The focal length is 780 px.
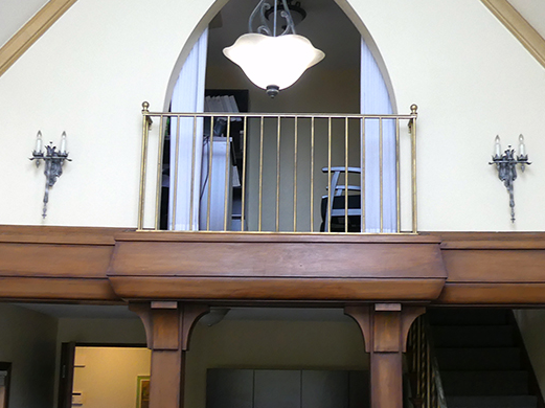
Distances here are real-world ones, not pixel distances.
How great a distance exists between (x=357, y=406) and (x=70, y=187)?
368 centimetres

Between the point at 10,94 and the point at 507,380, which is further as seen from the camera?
the point at 507,380

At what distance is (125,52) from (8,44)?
77 cm

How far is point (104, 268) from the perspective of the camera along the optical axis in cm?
503

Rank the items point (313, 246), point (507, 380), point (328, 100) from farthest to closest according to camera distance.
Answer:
point (328, 100) → point (507, 380) → point (313, 246)

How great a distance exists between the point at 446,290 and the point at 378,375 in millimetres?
686

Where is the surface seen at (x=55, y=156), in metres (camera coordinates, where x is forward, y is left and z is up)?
(5.17, 1.42, 0.31)

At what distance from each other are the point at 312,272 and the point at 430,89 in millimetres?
1546

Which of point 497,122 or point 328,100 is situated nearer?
point 497,122

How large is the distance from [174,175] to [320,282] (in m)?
1.26

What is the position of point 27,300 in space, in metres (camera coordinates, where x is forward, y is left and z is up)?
(5.12, 1.60, -0.63)

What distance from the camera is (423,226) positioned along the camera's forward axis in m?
5.10

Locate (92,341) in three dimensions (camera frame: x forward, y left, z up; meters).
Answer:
(8.17, 1.88, -1.44)

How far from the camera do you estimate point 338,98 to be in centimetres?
868

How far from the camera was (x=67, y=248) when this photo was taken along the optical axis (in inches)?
200

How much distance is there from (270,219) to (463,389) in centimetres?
272

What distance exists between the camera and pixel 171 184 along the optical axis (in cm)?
523

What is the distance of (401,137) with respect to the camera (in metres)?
5.28

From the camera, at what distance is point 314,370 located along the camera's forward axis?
7.49 meters

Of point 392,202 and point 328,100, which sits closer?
point 392,202

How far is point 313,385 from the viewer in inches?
293

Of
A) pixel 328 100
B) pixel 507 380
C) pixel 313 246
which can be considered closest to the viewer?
pixel 313 246

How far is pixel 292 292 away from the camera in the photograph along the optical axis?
4803mm
